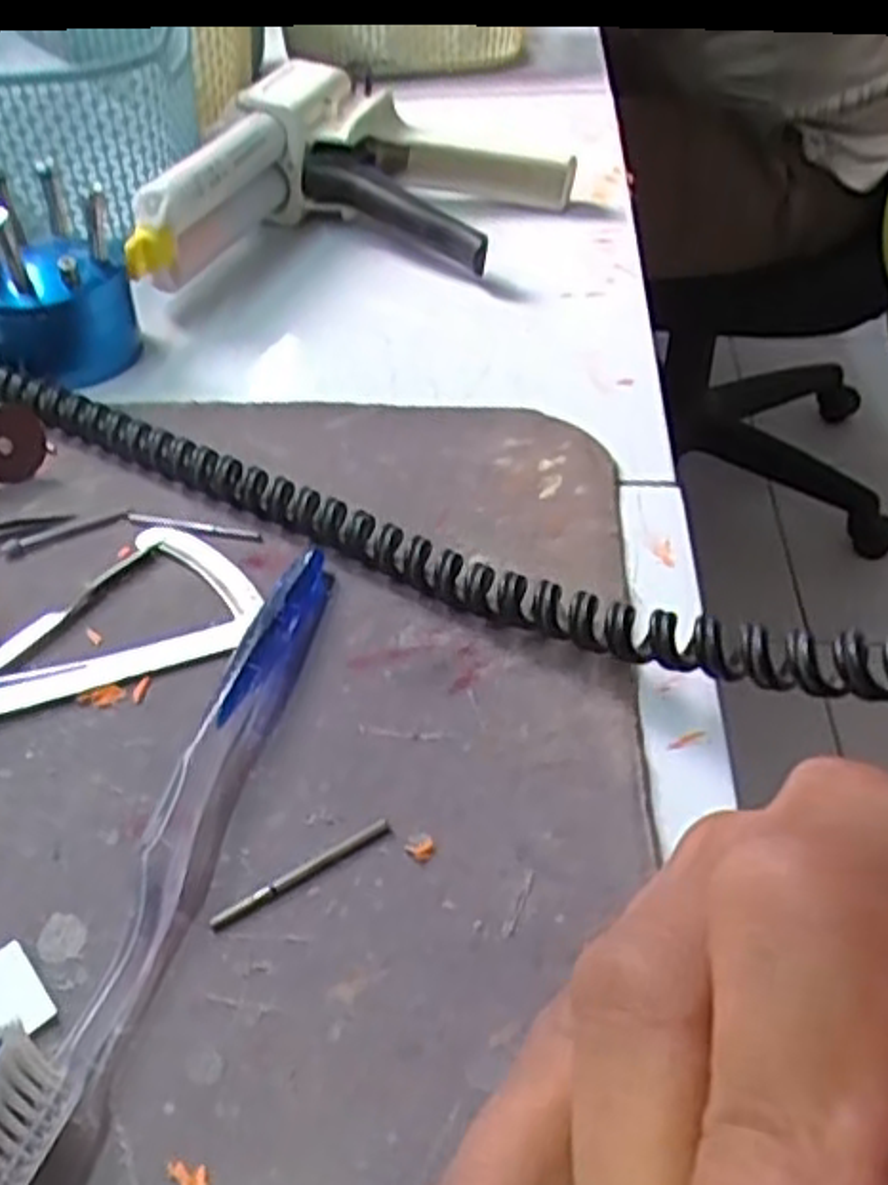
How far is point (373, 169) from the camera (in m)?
0.441
